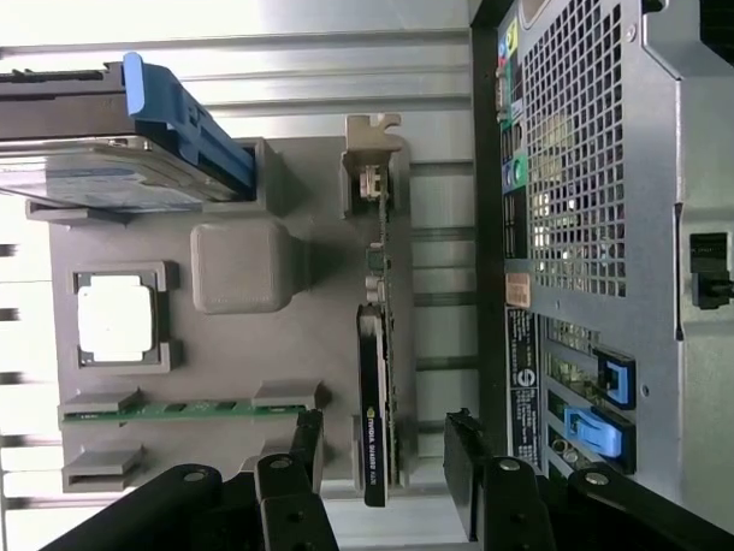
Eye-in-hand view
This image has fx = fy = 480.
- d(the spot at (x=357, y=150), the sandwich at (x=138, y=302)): No sandwich visible.
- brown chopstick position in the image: Brown chopstick not visible.
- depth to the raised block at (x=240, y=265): 14.5 cm.
